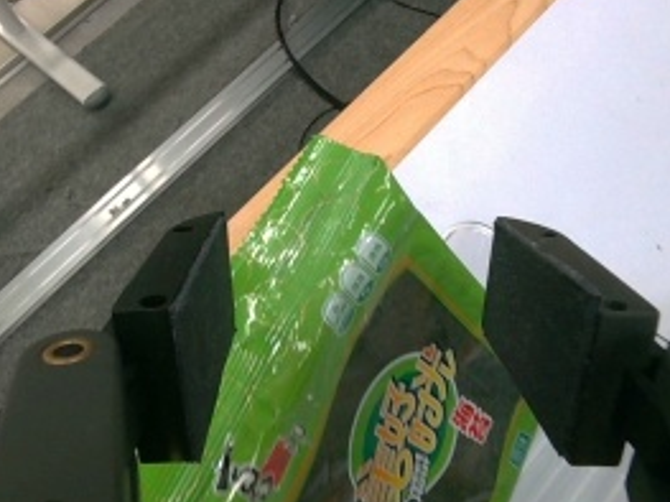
the depth at the spot at (77,44)? I need it in cm. Tell me briefly. Depth: 138.5 centimetres.
Depth to the spot at (342,3), please. I need it in cm. Tell me briefly. The depth is 134.1 centimetres.
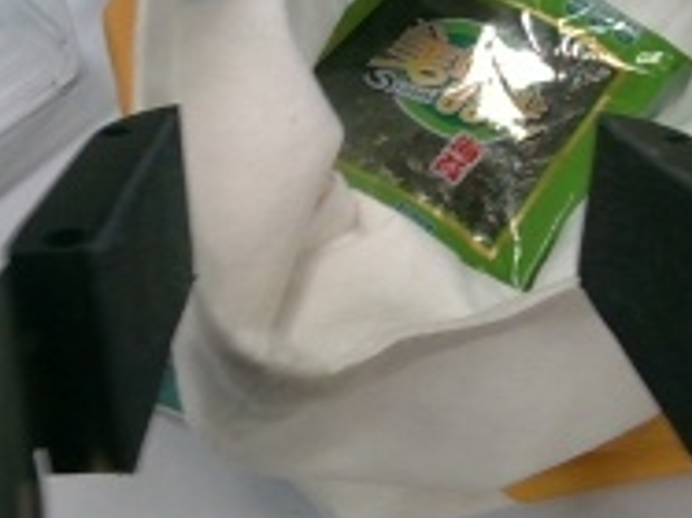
the depth at the spot at (649,209)? I need it in cm. Tell me briefly. Depth: 9.7 centimetres.
Depth to the spot at (127,331), please. I need it in cm. Tell me briefly. The depth is 8.3 centimetres.
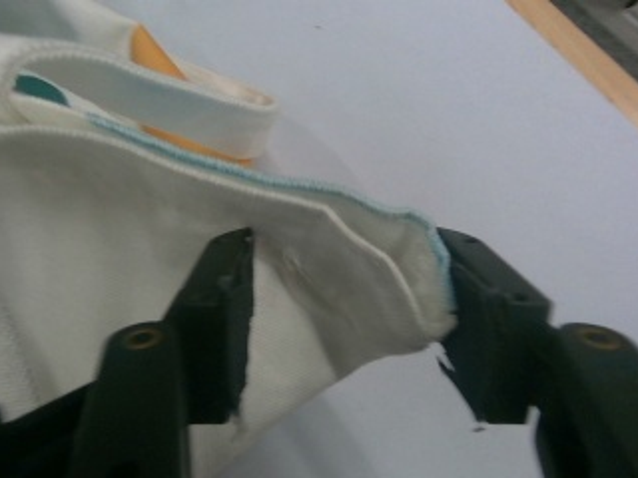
the depth at the spot at (335,212)? I need it in cm. Tell me briefly. Depth: 9.1 centimetres.
Depth to the spot at (605,34), please. I need it in cm. Tell me briefly. The depth is 129.0 centimetres.
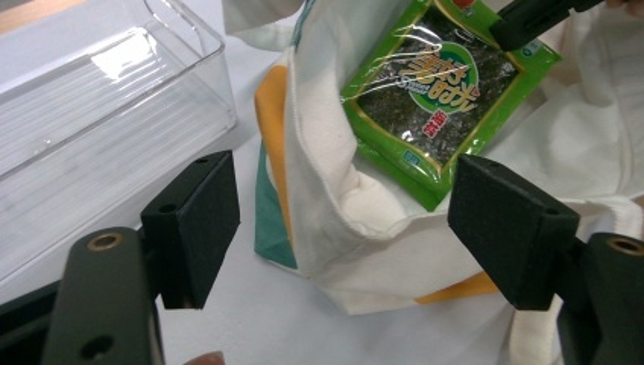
the depth at the spot at (248,262)? I need it in cm. Tell me briefly. Depth: 22.4 centimetres.
Depth to the spot at (111,199), please. I need it in cm. Tell me briefly. The depth is 23.4 centimetres.
